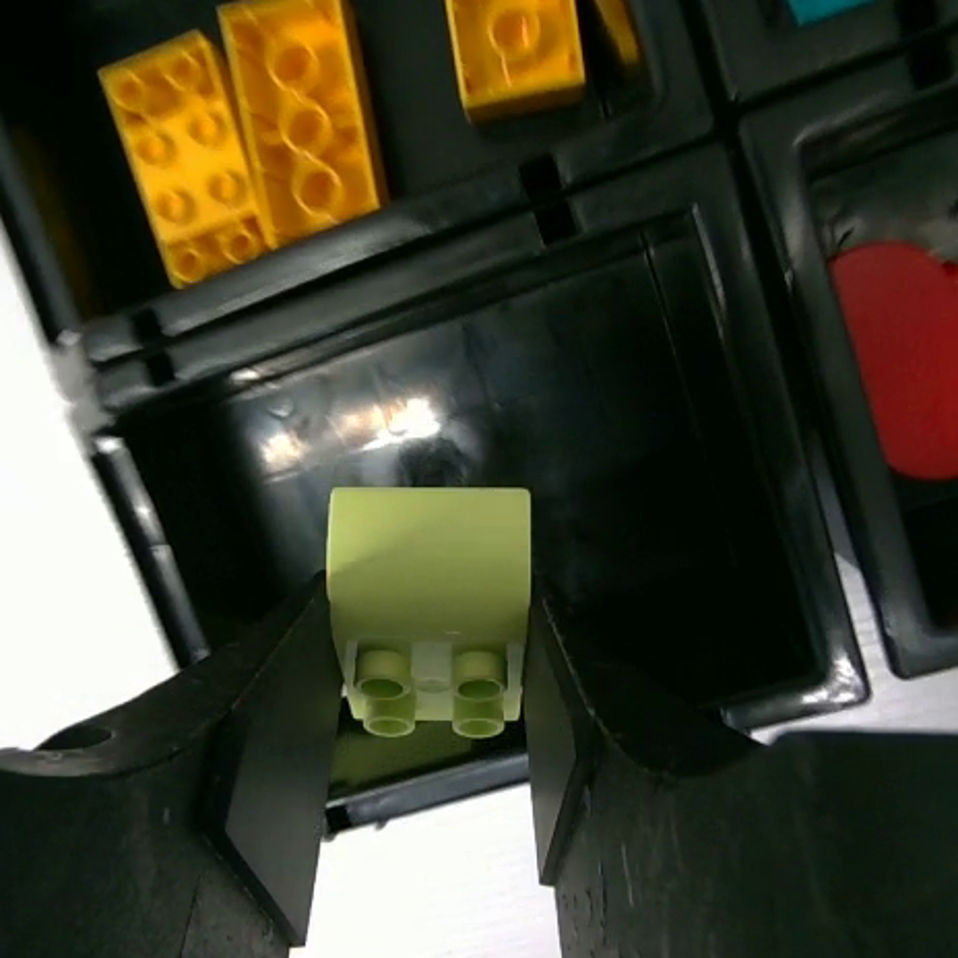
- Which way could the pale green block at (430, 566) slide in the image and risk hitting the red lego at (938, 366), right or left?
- Right.
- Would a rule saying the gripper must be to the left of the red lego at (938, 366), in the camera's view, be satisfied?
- Yes.
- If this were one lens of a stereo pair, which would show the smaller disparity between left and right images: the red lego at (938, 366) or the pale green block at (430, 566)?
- The red lego.
